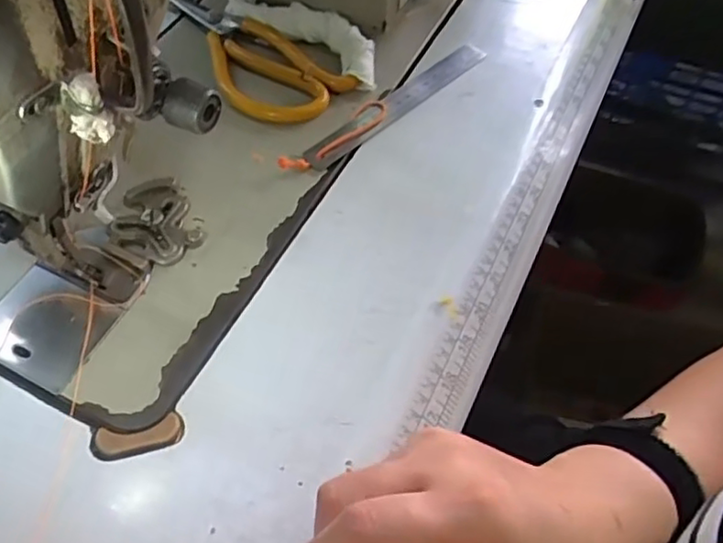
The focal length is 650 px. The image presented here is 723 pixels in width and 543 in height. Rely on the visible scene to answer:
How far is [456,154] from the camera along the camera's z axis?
17.07 inches

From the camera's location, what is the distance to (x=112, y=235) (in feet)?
1.174

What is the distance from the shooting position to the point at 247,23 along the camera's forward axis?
0.474 meters

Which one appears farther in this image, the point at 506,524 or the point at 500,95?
the point at 500,95

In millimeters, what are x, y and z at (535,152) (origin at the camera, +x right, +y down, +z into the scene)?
(113, -78, 442)

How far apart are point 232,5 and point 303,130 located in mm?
139

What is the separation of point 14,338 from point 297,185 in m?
0.183

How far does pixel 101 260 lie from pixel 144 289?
0.029 meters

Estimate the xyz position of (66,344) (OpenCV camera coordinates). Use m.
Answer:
(-0.152, 0.038, 0.321)

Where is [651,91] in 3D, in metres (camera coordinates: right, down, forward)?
(0.614, -0.385, 1.456)

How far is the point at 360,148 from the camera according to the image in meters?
0.416

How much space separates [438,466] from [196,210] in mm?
213

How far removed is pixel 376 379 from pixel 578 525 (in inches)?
4.50

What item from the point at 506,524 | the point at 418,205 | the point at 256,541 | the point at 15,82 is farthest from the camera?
the point at 418,205

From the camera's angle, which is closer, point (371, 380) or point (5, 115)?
point (5, 115)

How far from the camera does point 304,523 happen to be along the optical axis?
0.282 m

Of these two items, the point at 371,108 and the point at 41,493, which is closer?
the point at 41,493

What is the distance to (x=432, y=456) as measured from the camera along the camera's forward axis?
250 mm

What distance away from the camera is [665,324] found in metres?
1.047

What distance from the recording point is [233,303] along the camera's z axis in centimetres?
34.5

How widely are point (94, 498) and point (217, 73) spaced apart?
0.294 meters

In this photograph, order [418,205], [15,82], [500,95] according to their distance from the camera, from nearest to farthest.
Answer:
1. [15,82]
2. [418,205]
3. [500,95]

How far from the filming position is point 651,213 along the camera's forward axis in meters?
1.251
